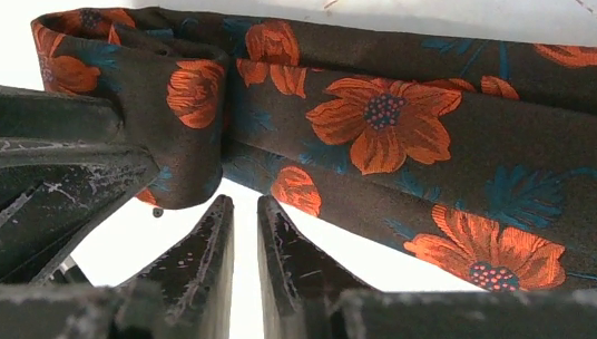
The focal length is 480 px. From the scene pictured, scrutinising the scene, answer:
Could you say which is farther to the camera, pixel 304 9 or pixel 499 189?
pixel 304 9

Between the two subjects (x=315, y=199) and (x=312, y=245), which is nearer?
(x=312, y=245)

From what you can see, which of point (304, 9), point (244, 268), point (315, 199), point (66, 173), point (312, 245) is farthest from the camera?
point (244, 268)

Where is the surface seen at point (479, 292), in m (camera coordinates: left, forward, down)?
(-0.013, 0.037, 0.009)

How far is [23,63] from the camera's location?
0.268 meters

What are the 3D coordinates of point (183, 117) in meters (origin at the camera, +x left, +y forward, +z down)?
(0.038, 0.153, -0.017)

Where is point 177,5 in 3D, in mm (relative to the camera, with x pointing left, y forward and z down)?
(48, 184, -66)

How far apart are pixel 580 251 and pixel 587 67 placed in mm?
44

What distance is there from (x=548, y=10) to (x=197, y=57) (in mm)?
106

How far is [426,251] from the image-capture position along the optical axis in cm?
15.6

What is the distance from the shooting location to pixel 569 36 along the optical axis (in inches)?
4.74

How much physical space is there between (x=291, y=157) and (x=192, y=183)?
36 mm

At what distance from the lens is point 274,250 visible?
0.337ft

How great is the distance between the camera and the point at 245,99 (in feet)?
0.560

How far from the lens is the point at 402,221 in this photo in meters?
0.157

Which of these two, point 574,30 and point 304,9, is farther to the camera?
point 304,9

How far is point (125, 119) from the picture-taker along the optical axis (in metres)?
0.161

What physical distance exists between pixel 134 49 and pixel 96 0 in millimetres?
83

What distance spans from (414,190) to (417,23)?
0.047m

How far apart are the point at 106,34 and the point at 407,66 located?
108 millimetres

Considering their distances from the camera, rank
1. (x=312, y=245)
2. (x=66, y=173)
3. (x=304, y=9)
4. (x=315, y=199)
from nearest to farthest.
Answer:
(x=312, y=245) → (x=66, y=173) → (x=304, y=9) → (x=315, y=199)

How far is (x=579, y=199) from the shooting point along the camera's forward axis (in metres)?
0.120

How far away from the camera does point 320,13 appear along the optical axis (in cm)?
15.3
